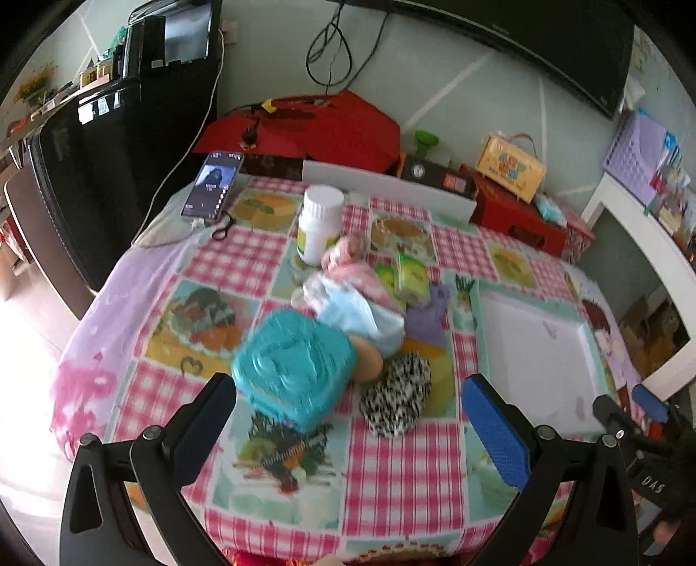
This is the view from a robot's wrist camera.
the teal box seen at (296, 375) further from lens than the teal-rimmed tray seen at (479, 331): No.
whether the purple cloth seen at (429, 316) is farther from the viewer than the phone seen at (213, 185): No.
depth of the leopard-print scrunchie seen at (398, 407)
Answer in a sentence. The depth is 23.4 cm.
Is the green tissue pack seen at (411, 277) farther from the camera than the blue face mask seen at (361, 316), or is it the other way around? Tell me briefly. Probably the green tissue pack.
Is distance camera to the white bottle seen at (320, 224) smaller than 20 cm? No.
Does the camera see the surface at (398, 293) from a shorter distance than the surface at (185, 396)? No.
